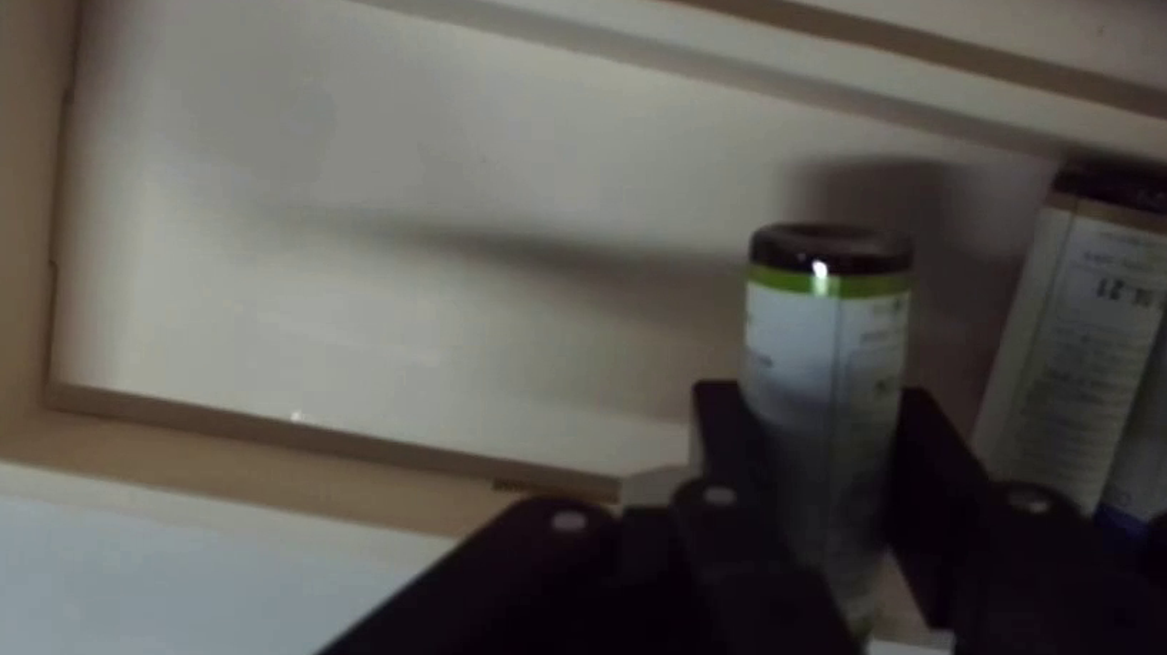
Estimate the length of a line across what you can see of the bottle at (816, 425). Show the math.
Actual span ≈ 2.0 cm
Edges: (759, 421), (893, 431)
Span in pixels = √((893 − 759)² + (431 − 421)²) = 134 px
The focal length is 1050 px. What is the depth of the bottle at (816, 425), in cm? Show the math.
Depth = focal length × actual span / span in pixels = 1050 × 2.0 / 134 = 15.7 cm
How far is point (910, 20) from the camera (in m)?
0.183
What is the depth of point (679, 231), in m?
0.191
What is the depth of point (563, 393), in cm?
19.9
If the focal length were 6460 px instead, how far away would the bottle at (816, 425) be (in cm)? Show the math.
Depth = focal length × actual span / span in pixels = 6460 × 2.0 / 134 = 96.4 cm
